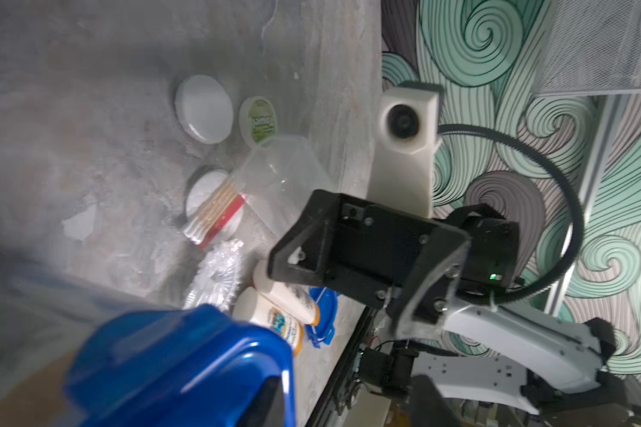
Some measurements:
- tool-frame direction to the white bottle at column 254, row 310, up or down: down
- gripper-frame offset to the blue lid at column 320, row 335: 3.7 cm left, 26.4 cm down and 26.5 cm forward
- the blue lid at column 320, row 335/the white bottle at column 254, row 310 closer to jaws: the white bottle
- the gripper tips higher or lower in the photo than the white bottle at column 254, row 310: lower
